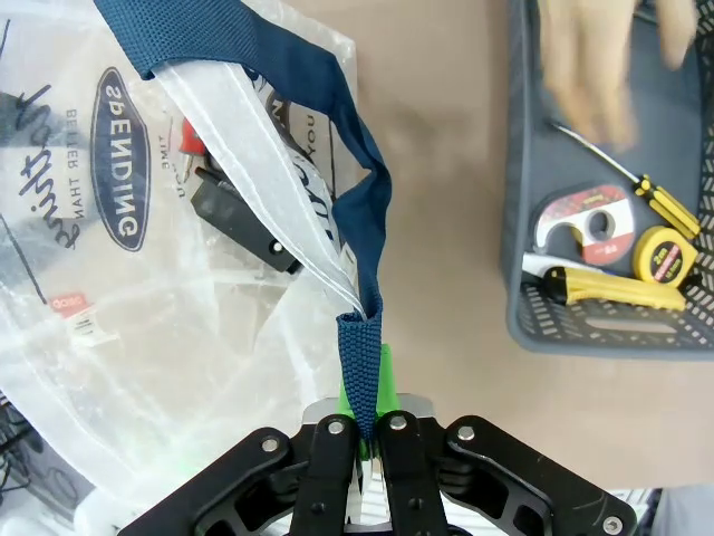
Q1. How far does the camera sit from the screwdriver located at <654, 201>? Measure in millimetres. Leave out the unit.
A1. 291

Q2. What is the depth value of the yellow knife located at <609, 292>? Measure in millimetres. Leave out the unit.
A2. 300

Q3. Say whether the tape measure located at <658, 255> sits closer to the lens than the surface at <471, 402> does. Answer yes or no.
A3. Yes.

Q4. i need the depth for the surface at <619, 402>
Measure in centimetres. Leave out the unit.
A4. 35.5

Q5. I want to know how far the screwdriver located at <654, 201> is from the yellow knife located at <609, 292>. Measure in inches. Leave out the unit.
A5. 3.9

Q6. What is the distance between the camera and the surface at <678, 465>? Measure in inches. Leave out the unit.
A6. 14.0

